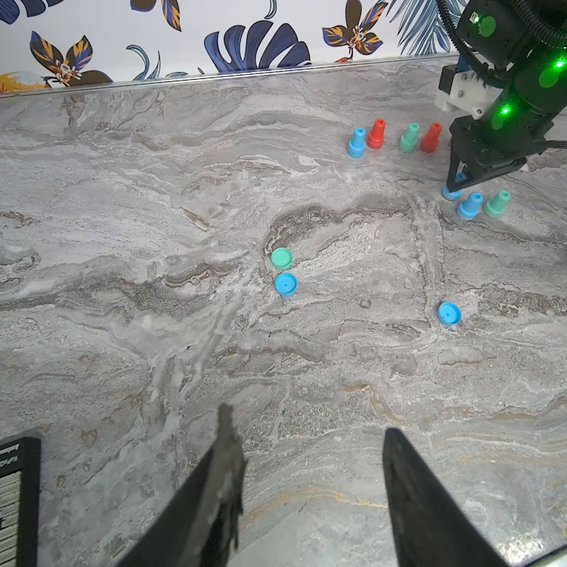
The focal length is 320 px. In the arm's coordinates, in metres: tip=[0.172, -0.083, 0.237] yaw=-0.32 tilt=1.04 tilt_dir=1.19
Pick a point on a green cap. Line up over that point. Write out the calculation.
Green cap: pixel (282, 256)
Going straight down, the gripper lands at: (288, 471)
Gap right in the image ≈ -0.016 m
Gap up in the image ≈ 0.216 m
Image right, in the arm's axes = (cos(yaw), sin(yaw)) = (cos(-0.32), sin(-0.32)) = (0.949, -0.315)
Image up, in the arm's axes = (-sin(yaw), cos(yaw)) = (0.315, 0.949)
Move = gap right * image right + gap up * image up = -0.016 * (0.949, -0.315) + 0.216 * (0.315, 0.949) = (0.053, 0.210) m
New position = tip + move = (0.172, -0.083) + (0.053, 0.210) = (0.225, 0.127) m
Length of the move = sqrt(0.053^2 + 0.210^2) = 0.217 m
Lined up before moving (within 0.02 m)? 0.217 >= 0.02, so no
